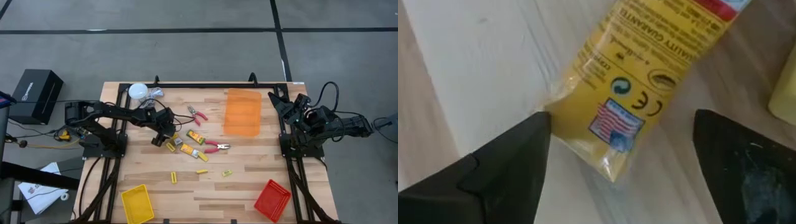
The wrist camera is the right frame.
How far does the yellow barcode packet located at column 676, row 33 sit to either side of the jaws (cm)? right 1.2 cm
